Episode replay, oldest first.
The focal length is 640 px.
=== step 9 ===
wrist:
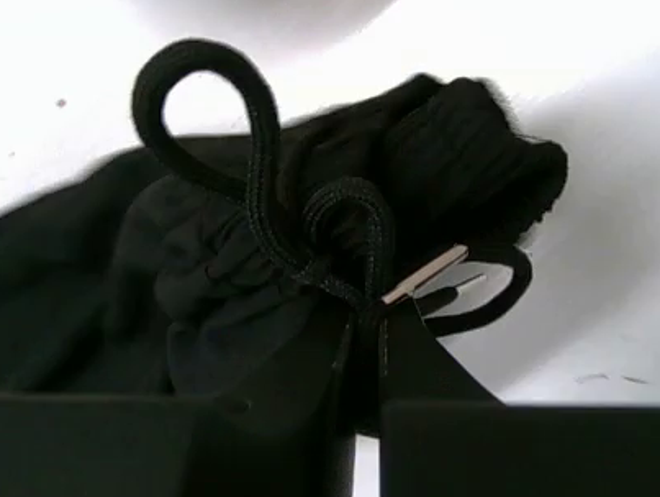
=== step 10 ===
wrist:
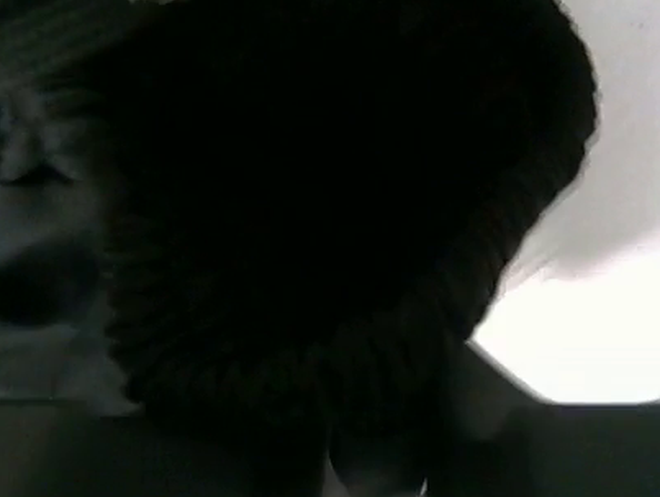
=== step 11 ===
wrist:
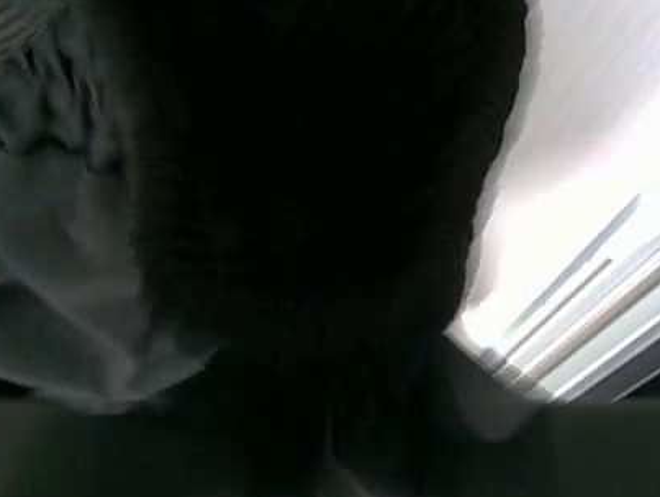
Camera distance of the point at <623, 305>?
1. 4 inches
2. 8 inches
2.
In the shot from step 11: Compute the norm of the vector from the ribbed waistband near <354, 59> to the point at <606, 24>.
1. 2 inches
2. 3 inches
1.
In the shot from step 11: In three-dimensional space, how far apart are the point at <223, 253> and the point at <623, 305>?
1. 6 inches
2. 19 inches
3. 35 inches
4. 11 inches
1.
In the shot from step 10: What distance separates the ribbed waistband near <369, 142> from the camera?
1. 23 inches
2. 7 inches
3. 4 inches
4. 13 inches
3.
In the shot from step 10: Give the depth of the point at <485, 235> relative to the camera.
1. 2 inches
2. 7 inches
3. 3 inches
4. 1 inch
3.
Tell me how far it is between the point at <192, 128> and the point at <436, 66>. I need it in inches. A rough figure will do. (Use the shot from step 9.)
6 inches
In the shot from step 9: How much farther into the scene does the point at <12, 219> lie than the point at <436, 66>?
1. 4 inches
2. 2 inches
1.
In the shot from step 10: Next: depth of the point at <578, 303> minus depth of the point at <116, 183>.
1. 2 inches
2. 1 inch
1.
